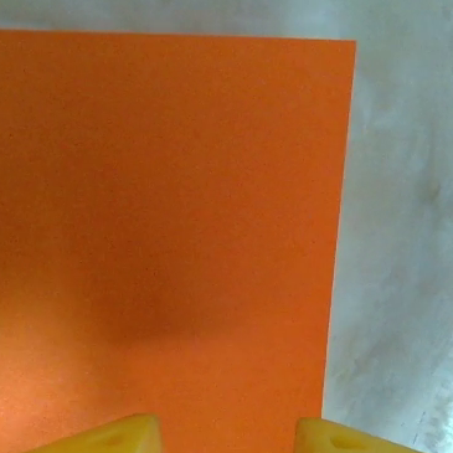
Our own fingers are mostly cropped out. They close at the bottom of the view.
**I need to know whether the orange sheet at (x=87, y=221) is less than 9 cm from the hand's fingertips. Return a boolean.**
true

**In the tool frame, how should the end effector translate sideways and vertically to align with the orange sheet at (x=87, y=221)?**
left by 2.6 cm; up by 3.9 cm

